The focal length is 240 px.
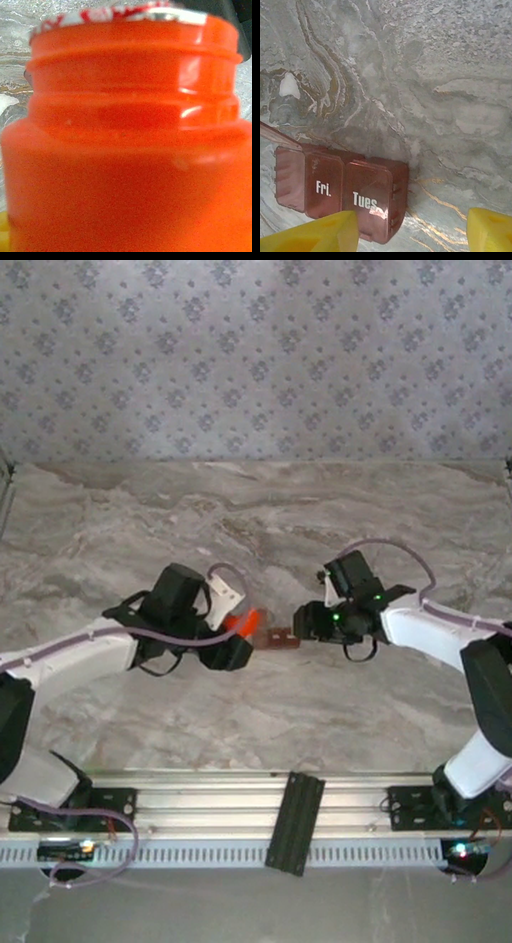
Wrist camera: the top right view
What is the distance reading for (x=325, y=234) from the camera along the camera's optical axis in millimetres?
72

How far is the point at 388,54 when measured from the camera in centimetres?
13.4

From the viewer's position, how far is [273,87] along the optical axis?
18.5cm

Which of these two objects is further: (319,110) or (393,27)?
(319,110)

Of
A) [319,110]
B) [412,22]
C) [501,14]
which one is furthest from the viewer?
[319,110]

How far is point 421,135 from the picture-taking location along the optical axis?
0.413ft

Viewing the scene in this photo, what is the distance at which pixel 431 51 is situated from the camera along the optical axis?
0.395 ft

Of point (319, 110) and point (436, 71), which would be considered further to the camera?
point (319, 110)

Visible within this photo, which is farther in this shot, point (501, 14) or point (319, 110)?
point (319, 110)

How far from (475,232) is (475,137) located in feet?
0.15

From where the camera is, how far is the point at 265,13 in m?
0.18

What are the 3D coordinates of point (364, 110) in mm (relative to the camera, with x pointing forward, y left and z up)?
(144, 13, 10)

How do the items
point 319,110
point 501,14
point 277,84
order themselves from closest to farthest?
1. point 501,14
2. point 319,110
3. point 277,84

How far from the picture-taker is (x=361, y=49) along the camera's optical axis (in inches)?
5.62

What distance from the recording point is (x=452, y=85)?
0.12 metres

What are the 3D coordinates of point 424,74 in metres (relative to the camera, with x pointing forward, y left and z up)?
(0.123, -0.021, 0.027)

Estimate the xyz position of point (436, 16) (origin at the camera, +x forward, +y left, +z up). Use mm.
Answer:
(118, -26, 56)

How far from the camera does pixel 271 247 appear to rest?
6.7cm

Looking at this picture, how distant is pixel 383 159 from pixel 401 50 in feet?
0.20

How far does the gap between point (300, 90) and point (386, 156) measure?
0.08 metres

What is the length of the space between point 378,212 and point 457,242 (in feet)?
0.15

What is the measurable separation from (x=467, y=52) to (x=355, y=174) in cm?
8.2

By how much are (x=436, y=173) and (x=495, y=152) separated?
0.03m
